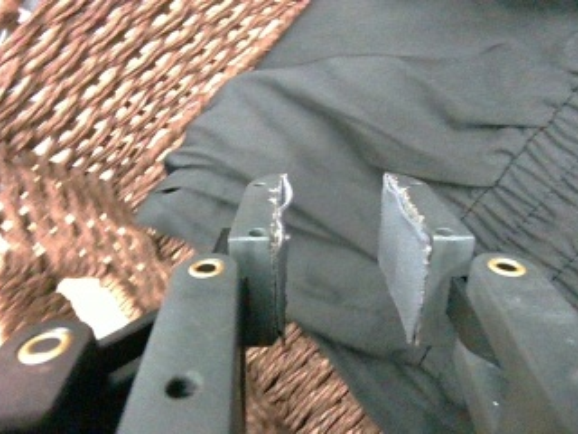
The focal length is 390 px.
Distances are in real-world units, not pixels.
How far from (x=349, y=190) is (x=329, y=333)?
0.06 metres

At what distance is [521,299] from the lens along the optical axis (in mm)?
64

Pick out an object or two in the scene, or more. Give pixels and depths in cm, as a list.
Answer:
- garment (432,109): 15.4 cm
- woven wall (98,116): 21.3 cm

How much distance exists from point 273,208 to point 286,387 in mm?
134

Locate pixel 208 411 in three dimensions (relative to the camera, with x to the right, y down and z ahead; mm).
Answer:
(-10, 23, 47)

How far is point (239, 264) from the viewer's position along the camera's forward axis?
0.260 feet

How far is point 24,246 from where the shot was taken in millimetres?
146

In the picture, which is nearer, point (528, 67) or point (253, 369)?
point (528, 67)

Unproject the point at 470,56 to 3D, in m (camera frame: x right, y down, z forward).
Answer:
(0.075, -0.066, 0.158)

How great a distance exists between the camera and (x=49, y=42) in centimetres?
17.4

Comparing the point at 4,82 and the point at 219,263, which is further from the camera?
the point at 4,82

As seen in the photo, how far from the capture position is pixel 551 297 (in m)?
0.06

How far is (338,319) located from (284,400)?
0.209 ft

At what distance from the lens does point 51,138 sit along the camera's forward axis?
0.21 m

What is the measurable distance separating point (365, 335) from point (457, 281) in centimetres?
8.3

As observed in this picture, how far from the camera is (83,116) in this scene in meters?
0.21

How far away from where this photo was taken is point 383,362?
16.1 centimetres

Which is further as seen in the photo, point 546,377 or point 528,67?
point 528,67
